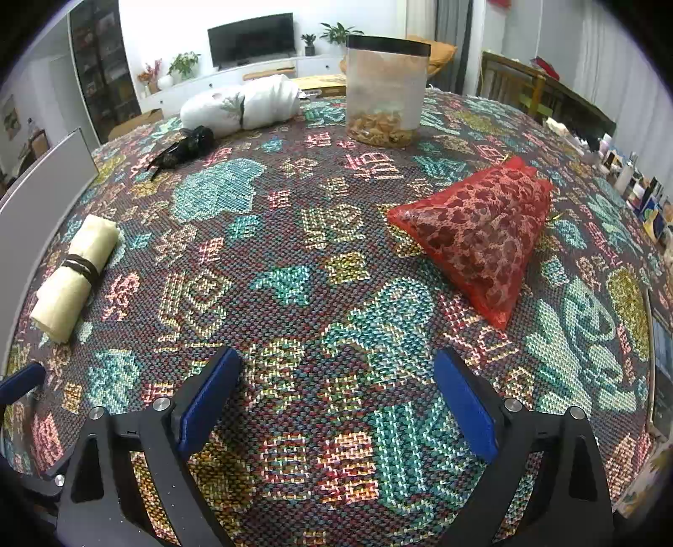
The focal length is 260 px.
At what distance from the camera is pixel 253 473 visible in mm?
82

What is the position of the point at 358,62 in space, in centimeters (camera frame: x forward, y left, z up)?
(18.0, -2.3, 20.2)

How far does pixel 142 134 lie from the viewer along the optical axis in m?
0.36

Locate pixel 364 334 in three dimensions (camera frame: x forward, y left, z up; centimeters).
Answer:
(12.1, -1.5, -2.6)

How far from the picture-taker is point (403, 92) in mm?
192

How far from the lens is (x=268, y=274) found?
5.63 inches

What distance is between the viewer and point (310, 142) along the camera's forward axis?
0.24m

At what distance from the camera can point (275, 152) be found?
0.23m

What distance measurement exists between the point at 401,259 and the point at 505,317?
69 millimetres

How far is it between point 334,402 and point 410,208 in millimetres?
101

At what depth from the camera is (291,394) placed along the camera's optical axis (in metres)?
0.10

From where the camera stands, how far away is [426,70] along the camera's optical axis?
179 mm

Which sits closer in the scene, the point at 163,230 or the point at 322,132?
the point at 163,230

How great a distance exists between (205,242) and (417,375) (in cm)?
15.4

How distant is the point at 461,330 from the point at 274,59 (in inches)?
114.98

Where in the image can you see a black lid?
(389, 46)

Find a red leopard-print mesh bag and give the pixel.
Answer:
(484, 236)

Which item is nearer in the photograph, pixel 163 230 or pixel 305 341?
pixel 305 341

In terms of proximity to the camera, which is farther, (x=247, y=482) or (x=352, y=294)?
(x=352, y=294)
